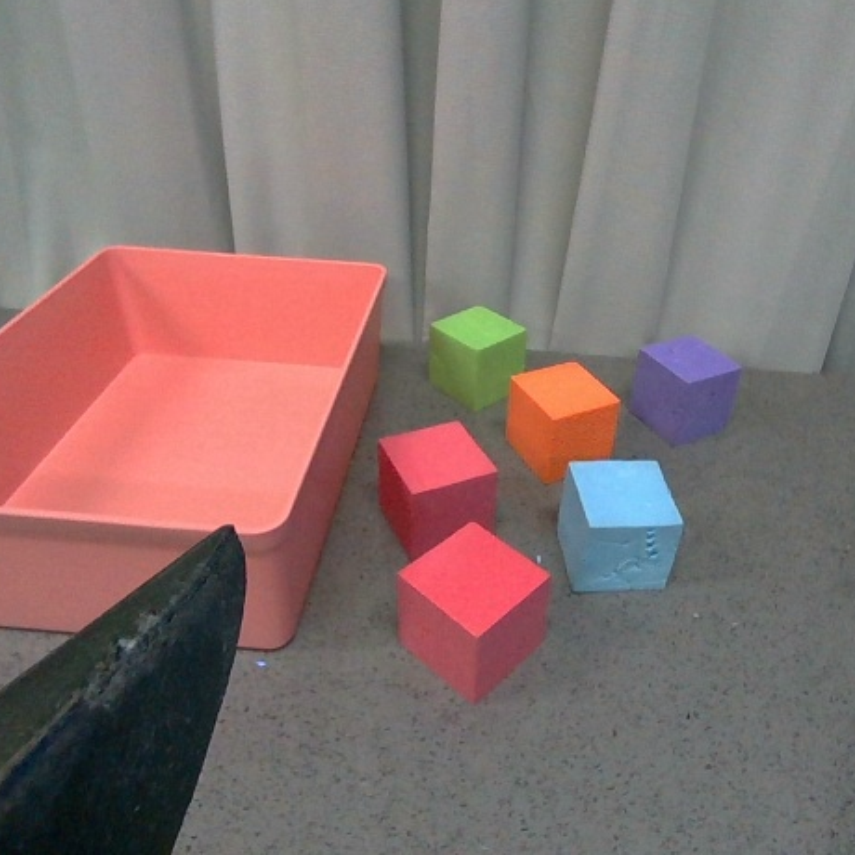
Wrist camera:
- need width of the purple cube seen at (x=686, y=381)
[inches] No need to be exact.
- 3 inches
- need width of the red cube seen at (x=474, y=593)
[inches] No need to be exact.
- 3 inches
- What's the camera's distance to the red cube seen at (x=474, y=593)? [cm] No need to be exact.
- 38 centimetres
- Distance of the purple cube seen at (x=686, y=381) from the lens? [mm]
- 568 millimetres
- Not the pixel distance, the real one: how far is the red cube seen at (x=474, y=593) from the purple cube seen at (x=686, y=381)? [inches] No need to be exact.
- 11 inches
